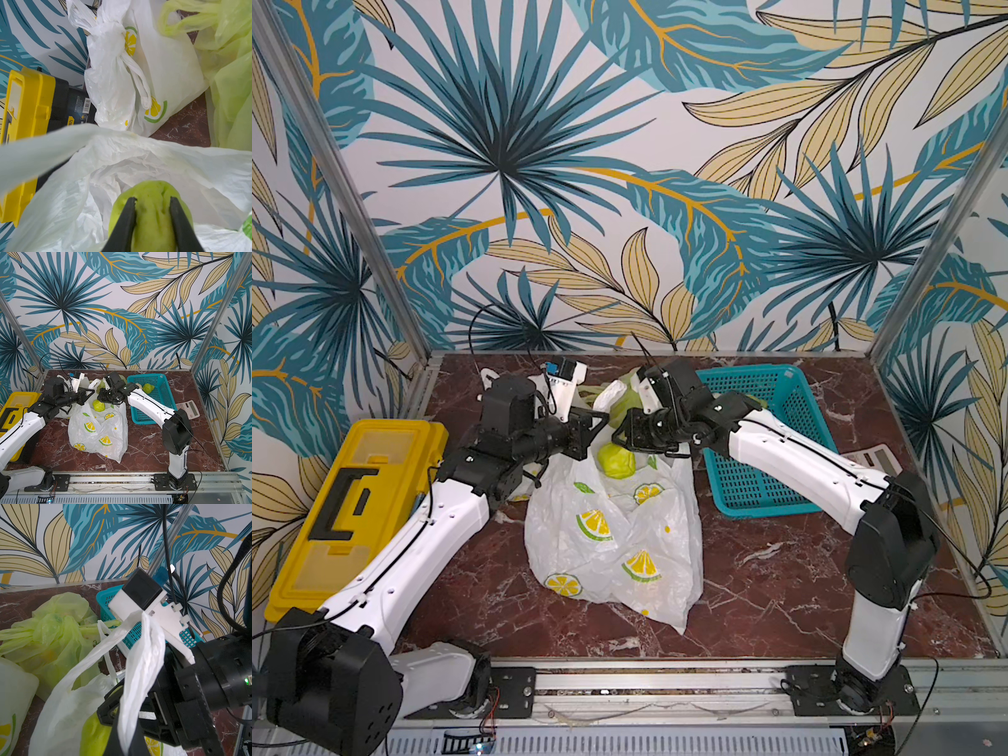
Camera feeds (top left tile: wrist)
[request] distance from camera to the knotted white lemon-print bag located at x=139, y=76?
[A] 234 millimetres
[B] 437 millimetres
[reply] [A]
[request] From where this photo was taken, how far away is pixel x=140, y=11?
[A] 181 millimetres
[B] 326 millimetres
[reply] [A]
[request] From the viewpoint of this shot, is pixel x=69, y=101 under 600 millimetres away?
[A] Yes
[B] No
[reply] [A]
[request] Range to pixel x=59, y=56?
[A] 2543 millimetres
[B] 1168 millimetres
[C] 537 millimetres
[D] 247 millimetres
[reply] [C]
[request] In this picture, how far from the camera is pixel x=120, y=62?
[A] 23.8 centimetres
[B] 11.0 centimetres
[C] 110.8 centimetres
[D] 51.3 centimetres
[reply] [A]
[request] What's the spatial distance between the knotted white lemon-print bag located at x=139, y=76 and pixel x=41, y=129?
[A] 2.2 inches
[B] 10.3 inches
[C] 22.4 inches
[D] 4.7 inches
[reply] [B]
